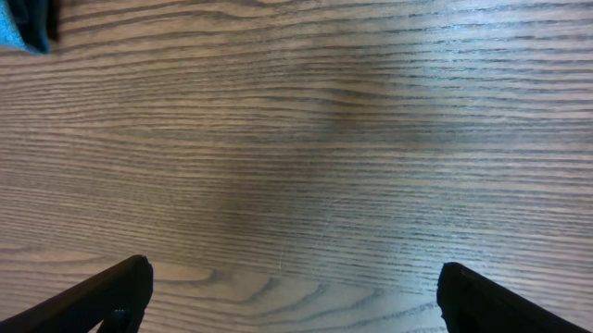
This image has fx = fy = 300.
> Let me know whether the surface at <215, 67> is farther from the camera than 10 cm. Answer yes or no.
yes
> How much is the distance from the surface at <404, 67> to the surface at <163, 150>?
approx. 13.9 cm
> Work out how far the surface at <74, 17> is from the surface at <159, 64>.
approx. 6.1 cm
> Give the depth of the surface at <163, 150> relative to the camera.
approx. 17.8 cm
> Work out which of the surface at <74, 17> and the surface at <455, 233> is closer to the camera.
the surface at <455, 233>
